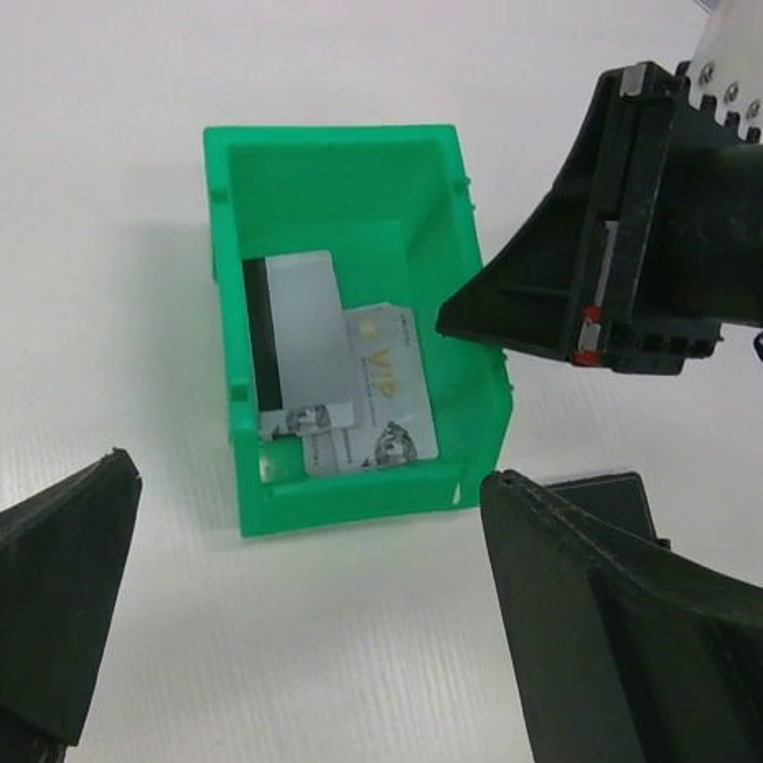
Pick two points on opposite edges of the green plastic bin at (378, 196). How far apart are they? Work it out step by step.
Physical size ≈ 18.2 cm
Edge pixels: (341, 129), (381, 516)
Apparent size = √((381 − 341)² + (516 − 129)²) = 389 px
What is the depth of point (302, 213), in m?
0.34
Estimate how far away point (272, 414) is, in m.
0.33
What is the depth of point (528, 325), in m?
0.26
